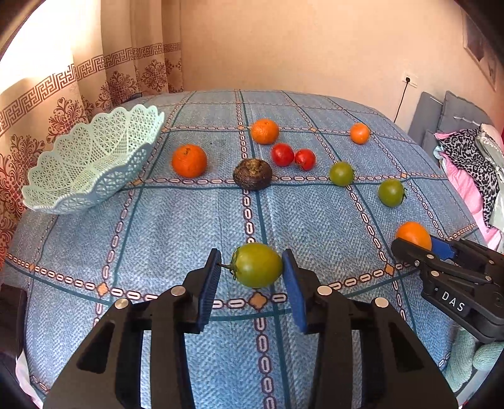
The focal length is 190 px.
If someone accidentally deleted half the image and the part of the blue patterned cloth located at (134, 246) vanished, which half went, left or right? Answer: left
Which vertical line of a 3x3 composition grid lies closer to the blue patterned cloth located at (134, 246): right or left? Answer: left
